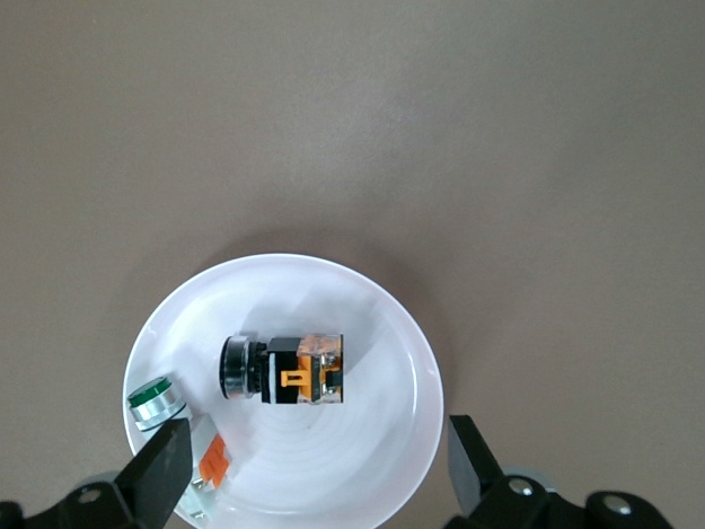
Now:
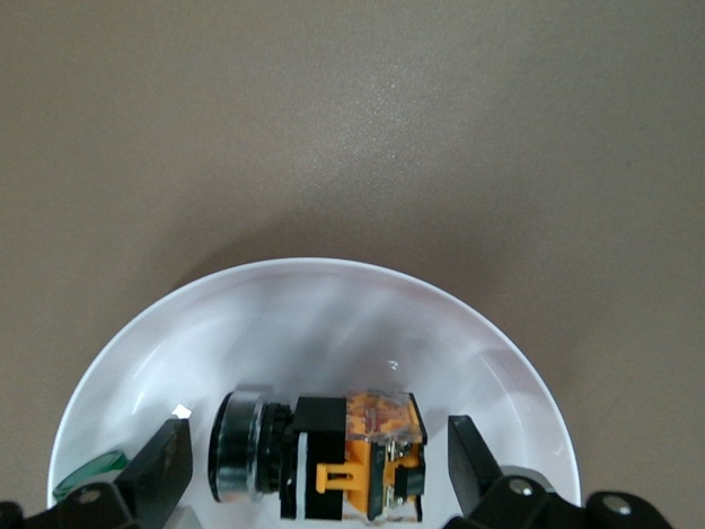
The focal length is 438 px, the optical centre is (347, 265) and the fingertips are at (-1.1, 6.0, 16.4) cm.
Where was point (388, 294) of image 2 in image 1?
[330, 276]
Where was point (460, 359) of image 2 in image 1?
[373, 315]
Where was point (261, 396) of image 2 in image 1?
[248, 338]
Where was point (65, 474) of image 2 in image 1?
[130, 392]
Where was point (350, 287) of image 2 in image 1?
[305, 271]
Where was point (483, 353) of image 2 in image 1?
[386, 310]
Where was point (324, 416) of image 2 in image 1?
[285, 345]
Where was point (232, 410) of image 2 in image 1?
[231, 346]
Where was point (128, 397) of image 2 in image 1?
[167, 344]
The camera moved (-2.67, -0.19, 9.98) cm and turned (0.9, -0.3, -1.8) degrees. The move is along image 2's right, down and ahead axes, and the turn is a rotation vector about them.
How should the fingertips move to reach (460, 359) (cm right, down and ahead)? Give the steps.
Same point in image 1: (373, 315)
Lens distortion: small
Corrected for the turn = (373, 315) rotated by (-0.9, 0.3, 1.8) degrees = (374, 323)
Disparity in x = 374 - 460 = -86 px
Pixels from centre = 374 - 347 = 27 px
Depth = (focal length × move right - pixels from centre × move ahead) / disparity = (438 × (-2.67) - 27 × 9.98) / (-86) = (-1169.46 - 269.46) / (-86) = -1438.92 / (-86) = 16.7 cm
Right of the camera = (x - centre x) × depth / focal length = (460 - 347) × 16.7 / 438 = 4.3 cm
Down from the camera = (y - centre y) × depth / focal length = (359 - 265) × 16.7 / 438 = 3.6 cm
Offset = (right, down, depth) - fingertips = (4.3, 3.6, 16.7) - (-1.1, 6.0, 16.4) = (5.4, -2.4, 0.3) cm
Would the fingertips close on that exact spot? no
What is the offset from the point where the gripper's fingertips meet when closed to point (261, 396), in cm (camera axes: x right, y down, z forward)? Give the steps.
Same point in image 1: (248, 338)
Lens distortion: small
Corrected for the turn = (248, 338) rotated by (-0.9, 0.3, 1.8) degrees = (248, 342)
Disparity in y = 342 - 396 = -54 px
Pixels from centre = 342 - 265 = 77 px
Depth = (focal length × move down - pixels from centre × move ahead) / disparity = (438 × (-0.19) - 77 × 9.98) / (-54) = (-83.22 - 768.46) / (-54) = -851.68 / (-54) = 15.8 cm
Right of the camera = (x - centre x) × depth / focal length = (261 - 347) × 15.8 / 438 = -3.1 cm
Down from the camera = (y - centre y) × depth / focal length = (396 - 265) × 15.8 / 438 = 4.7 cm
Offset = (right, down, depth) - fingertips = (-3.1, 4.7, 15.8) - (-1.1, 6.0, 16.4) = (-2.0, -1.3, -0.6) cm
Would the fingertips close on that exact spot? maybe
